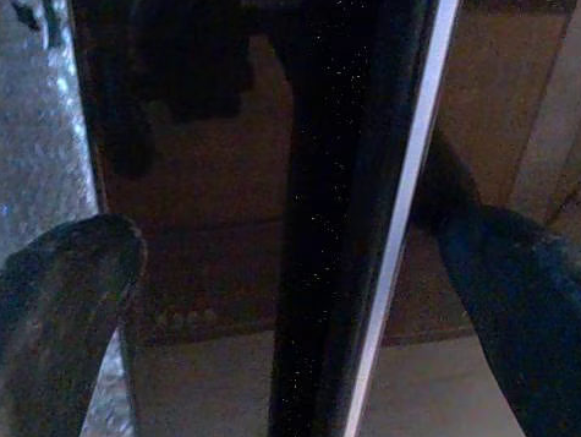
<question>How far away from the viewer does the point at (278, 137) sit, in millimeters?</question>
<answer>110mm</answer>
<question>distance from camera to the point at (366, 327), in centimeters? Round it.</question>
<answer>12cm</answer>
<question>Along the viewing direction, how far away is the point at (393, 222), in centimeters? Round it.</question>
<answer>11cm</answer>
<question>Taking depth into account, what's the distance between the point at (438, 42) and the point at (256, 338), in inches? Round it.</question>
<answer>4in</answer>
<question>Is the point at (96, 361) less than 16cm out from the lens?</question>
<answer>yes</answer>
